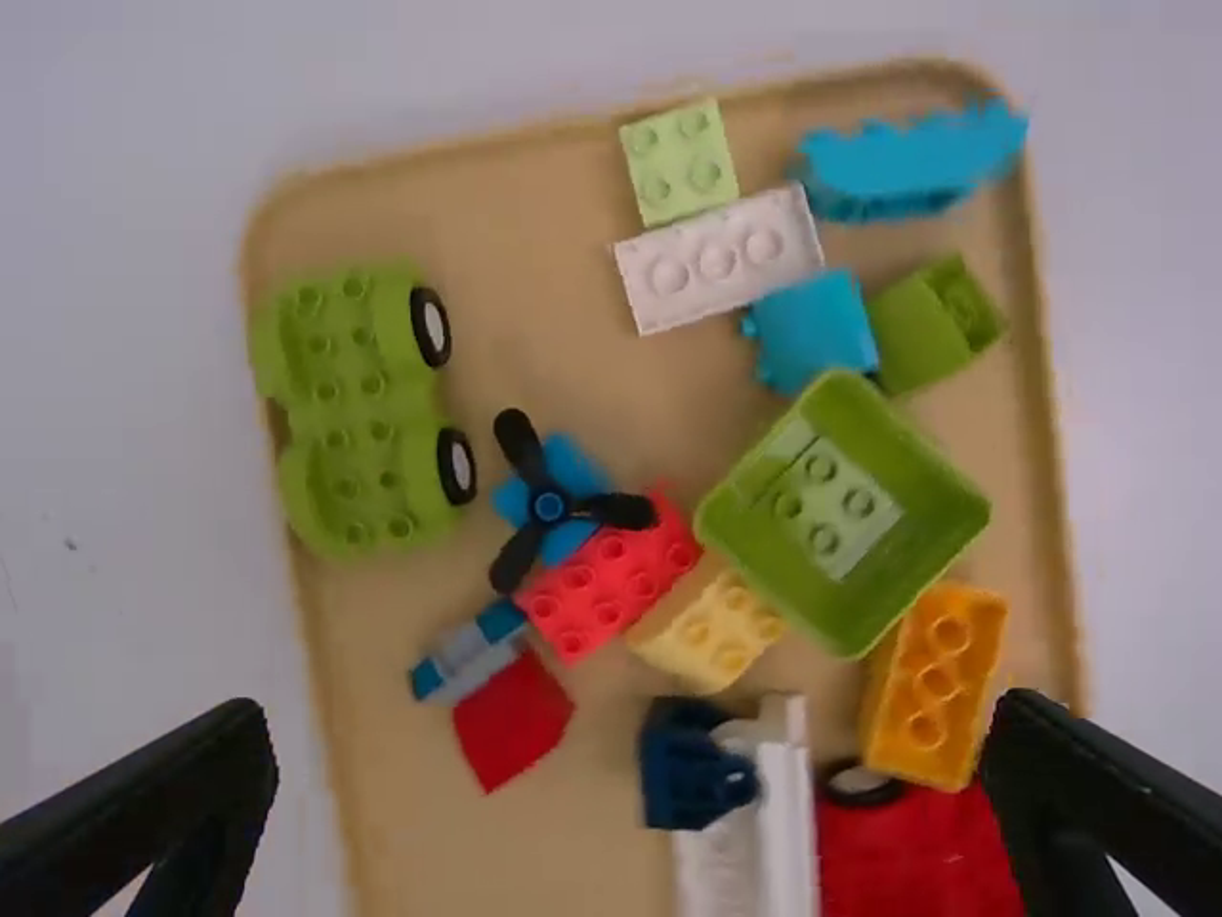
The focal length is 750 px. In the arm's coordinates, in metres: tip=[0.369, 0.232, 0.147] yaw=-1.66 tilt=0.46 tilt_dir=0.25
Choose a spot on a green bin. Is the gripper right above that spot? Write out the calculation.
Green bin: at (778, 575)
Spot straight below the gripper: (706, 557)
Error right in the image ≈ 0.023 m
Error up in the image ≈ -0.003 m
Image right, in the arm's axes = (cos(yaw), sin(yaw)) = (cos(-1.66), sin(-1.66)) = (-0.089, -0.996)
Image up, in the arm's axes = (-sin(yaw), cos(yaw)) = (0.996, -0.089)
Move = error right · image right + error up · image up = 0.023 · (-0.089, -0.996) + (-0.003) · (0.996, -0.089) = (-0.005, -0.023) m
Target = tip + move = (0.369, 0.232) + (-0.005, -0.023) = (0.364, 0.209) m
Length of the move = √((-0.005)² + (-0.023)²) = 0.024 m
Lined up (within 0.02 m)? 0.024 ≥ 0.02, so no
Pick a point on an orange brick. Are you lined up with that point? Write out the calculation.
Orange brick: at (934, 682)
Spot straight below the gripper: (706, 557)
Error right in the image ≈ 0.075 m
Error up in the image ≈ -0.041 m
Image right, in the arm's axes = (cos(yaw), sin(yaw)) = (cos(-1.66), sin(-1.66)) = (-0.089, -0.996)
Image up, in the arm's axes = (-sin(yaw), cos(yaw)) = (0.996, -0.089)
Move = error right · image right + error up · image up = 0.075 · (-0.089, -0.996) + (-0.041) · (0.996, -0.089) = (-0.048, -0.071) m
Target = tip + move = (0.369, 0.232) + (-0.048, -0.071) = (0.321, 0.161) m
Length of the move = √((-0.048)² + (-0.071)²) = 0.086 m
Lined up (within 0.02 m)? 0.086 ≥ 0.02, so no
